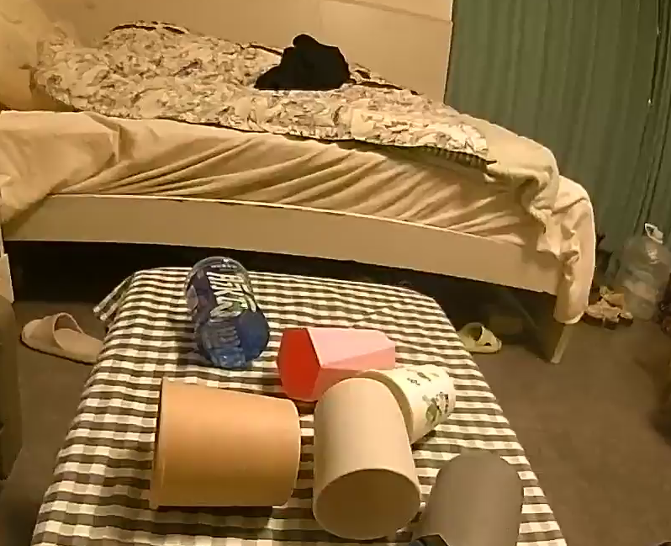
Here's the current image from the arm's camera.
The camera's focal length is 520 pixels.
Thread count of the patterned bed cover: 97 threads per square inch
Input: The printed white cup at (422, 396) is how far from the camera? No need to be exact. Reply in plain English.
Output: It's 0.4 metres away.
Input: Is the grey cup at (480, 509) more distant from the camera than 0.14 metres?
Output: yes
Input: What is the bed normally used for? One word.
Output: Sleeping
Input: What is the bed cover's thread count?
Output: The bed cover's thread count is 97 threads per square inch.
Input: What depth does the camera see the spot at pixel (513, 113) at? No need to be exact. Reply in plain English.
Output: 3.0 metres from the camera.
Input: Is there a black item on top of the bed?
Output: Yes, a black item is lying on the bed.
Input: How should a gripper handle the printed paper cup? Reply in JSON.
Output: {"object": "printed paper cup", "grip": "gentle", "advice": "Hold it lightly around the sides so it doesn't get crushed."}
